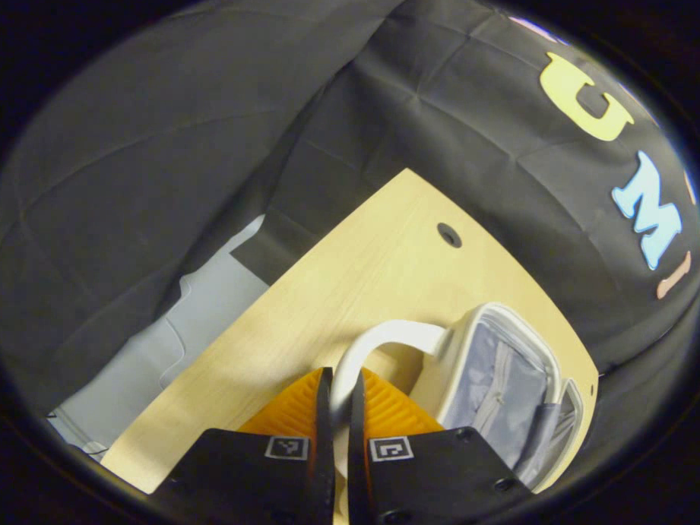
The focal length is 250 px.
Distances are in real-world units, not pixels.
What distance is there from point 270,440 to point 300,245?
3.576 ft

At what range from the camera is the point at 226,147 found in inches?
19.56

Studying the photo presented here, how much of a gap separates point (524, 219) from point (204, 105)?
37.84 inches

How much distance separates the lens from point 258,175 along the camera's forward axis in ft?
2.45

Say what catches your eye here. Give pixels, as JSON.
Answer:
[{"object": "suitcase", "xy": [502, 370]}, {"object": "pale worktop", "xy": [343, 287]}]

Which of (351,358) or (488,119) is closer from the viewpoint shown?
(351,358)

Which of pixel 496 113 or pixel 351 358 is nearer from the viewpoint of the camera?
pixel 351 358

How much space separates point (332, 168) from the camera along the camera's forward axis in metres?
0.84

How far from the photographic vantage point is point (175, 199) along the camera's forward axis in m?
0.47

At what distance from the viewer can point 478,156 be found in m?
0.62

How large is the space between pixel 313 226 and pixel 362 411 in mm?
989

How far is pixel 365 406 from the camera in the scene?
95 mm

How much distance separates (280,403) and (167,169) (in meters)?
0.55

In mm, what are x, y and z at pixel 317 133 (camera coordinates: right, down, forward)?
(-115, -542, 776)

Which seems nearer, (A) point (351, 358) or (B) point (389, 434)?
(B) point (389, 434)

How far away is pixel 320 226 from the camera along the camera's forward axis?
101.8 cm

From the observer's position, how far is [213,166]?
1.689 feet

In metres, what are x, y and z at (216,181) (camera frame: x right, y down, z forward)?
(-0.367, -0.260, 0.572)
